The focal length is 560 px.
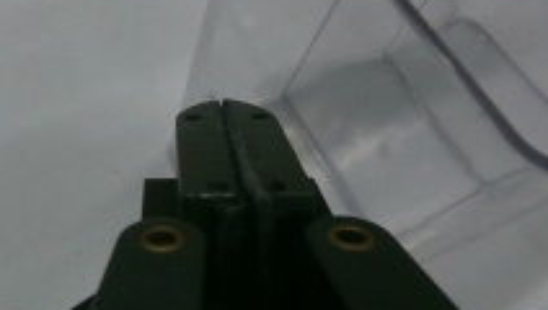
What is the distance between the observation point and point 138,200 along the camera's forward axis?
0.496 ft

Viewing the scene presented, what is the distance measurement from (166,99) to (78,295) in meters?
0.063

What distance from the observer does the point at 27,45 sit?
16.2 centimetres

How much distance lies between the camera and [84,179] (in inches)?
5.90

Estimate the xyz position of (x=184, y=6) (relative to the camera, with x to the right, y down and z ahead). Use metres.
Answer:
(-0.030, -0.051, 0.186)

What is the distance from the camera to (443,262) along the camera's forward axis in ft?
0.561

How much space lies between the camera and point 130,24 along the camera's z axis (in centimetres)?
17.7

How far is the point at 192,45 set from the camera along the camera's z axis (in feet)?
0.590

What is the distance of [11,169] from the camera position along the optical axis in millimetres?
145

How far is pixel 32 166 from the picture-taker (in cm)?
14.7

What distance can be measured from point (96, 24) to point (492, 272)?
0.457 feet

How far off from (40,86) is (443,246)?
4.96 inches

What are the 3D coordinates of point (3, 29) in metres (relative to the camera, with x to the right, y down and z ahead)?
(-0.084, -0.039, 0.162)

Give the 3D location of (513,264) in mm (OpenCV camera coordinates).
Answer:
(67, 31, 177)

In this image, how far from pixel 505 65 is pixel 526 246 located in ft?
0.201

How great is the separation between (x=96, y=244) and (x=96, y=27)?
72mm

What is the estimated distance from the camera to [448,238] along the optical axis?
17.4cm
